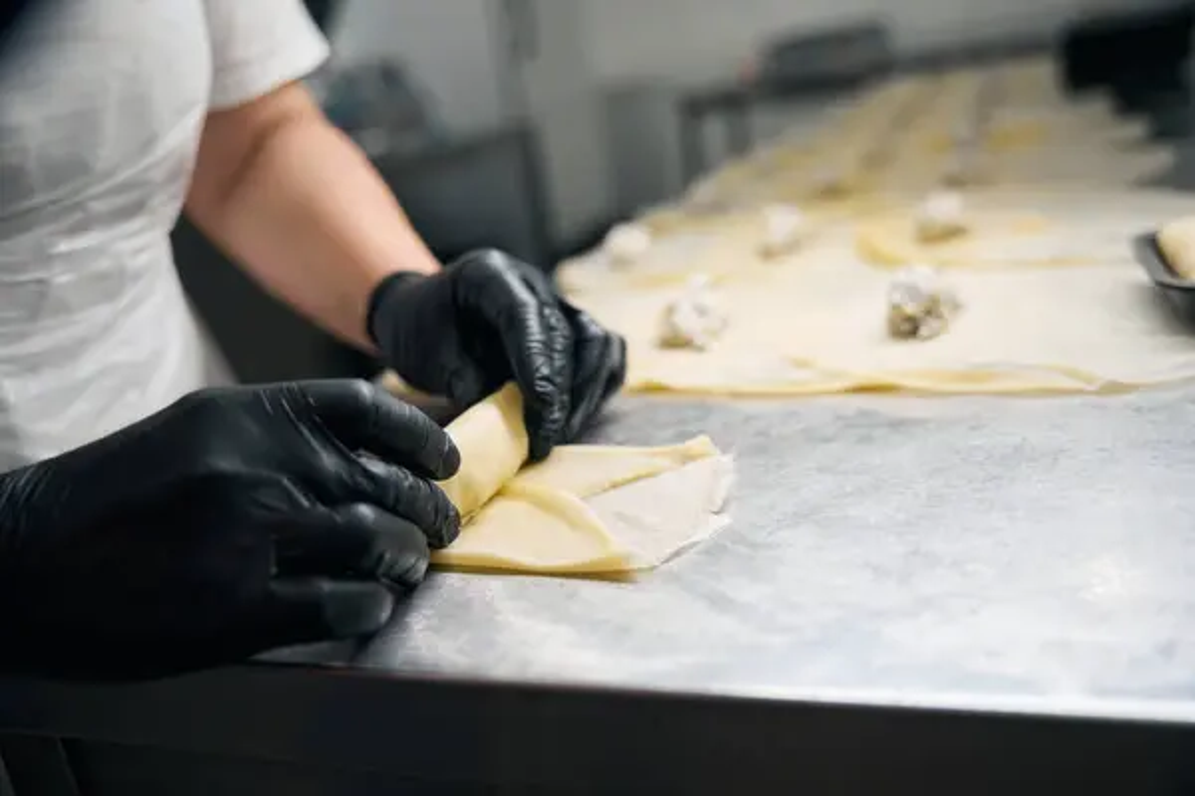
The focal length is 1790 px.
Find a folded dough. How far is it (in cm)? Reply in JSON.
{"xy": [562, 494], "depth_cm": 76.0}
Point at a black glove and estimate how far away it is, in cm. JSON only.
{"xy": [498, 343], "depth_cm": 85.5}
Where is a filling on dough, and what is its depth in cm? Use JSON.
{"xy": [692, 317], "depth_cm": 100.6}
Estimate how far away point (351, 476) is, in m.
0.683
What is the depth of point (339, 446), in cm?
69.0
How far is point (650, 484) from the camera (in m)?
0.786
